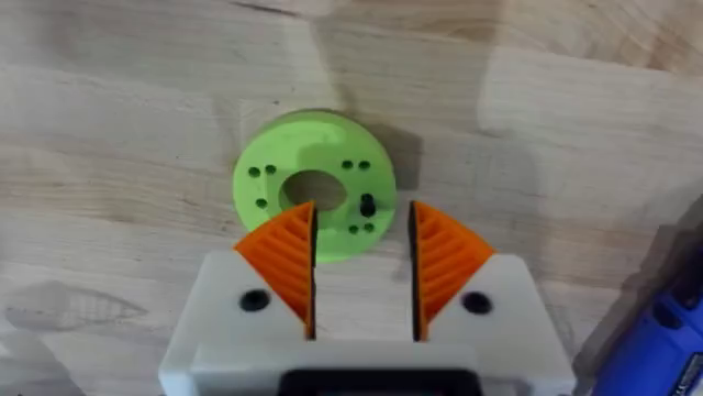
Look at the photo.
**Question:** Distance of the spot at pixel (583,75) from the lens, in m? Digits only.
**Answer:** 0.196

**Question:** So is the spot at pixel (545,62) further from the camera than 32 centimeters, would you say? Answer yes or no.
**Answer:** no

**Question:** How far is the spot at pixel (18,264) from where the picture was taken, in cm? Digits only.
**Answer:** 27.1

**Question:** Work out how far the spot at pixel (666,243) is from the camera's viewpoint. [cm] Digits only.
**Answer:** 24.4

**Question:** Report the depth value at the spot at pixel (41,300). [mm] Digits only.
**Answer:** 288

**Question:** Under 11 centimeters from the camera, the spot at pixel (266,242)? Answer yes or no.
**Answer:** no

